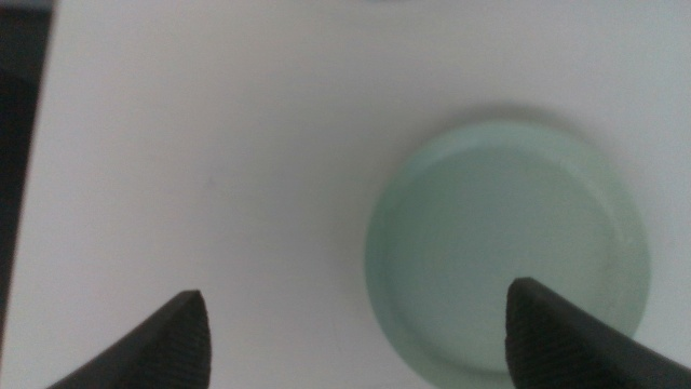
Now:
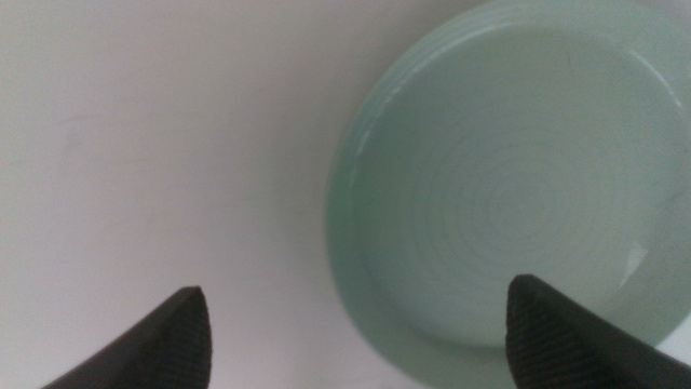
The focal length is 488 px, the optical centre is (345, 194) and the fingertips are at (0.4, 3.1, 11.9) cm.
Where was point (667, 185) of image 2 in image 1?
[602, 257]
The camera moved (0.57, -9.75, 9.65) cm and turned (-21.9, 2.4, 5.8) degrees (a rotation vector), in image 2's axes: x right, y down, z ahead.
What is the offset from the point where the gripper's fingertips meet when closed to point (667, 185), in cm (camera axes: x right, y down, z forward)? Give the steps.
In image 1: (602, 257)
Lens distortion: small
Corrected for the turn = (602, 257) rotated by (21.9, -2.4, -5.8) degrees = (580, 42)
Parallax in y = 42 - 185 = -143 px
Pixels from centre = 42 - 194 = -152 px
Depth = (focal length * move down - pixels from centre * move ahead) / parallax = (488 * (-9.75) - (-152) * 9.65) / (-143) = (-4758 - (-1466.8)) / (-143) = -3291.2 / (-143) = 23.0 cm
Right of the camera = (x - centre x) * depth / focal length = (667 - 345) * 23.0 / 488 = 15.2 cm
Down from the camera = (y - centre y) * depth / focal length = (185 - 194) * 23.0 / 488 = -0.4 cm
From the fingertips = (right, down, depth) - fingertips = (15.2, -0.4, 23.0) - (0.4, 3.1, 11.9) = (14.8, -3.5, 11.1) cm
If I closed now, would that point be between the fingertips? no
